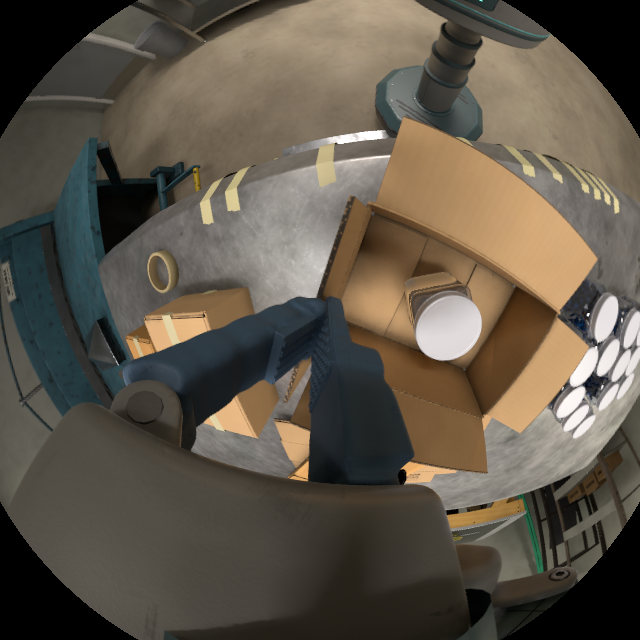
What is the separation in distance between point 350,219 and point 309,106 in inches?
51.68

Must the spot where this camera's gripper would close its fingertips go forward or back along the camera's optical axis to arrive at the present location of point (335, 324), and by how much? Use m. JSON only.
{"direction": "back", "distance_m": 0.041}

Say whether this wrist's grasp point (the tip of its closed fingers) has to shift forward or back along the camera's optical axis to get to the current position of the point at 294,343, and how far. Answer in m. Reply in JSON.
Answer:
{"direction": "back", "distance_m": 0.048}

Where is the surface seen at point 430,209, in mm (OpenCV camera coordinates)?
(89, -89, 149)

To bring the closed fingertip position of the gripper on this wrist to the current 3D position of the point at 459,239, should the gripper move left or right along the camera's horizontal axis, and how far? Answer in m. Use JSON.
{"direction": "right", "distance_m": 0.120}

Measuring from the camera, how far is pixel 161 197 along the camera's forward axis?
104.8cm

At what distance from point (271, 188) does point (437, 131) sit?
242 mm

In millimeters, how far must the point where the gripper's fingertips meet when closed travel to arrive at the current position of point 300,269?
195

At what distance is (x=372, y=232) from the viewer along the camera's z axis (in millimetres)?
270

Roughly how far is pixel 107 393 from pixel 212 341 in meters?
1.966

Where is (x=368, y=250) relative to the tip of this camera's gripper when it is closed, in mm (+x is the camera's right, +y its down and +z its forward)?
(66, -91, 137)

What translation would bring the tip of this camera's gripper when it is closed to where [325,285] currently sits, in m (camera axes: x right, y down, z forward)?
(0.004, -0.017, -0.023)

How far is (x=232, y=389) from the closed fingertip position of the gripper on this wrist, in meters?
0.081

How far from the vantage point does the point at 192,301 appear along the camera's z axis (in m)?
0.329

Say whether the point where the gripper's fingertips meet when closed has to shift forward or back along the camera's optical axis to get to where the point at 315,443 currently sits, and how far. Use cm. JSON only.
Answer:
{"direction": "back", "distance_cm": 7.4}

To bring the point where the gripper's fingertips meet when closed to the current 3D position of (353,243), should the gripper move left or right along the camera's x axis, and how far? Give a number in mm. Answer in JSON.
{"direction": "right", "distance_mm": 27}

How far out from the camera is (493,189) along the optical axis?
11.4cm

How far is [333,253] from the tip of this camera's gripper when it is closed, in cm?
4.6

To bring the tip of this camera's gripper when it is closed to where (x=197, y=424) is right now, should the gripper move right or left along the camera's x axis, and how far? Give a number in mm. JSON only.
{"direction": "left", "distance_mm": 41}

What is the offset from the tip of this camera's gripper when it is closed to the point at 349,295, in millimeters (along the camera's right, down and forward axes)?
(43, -33, 170)
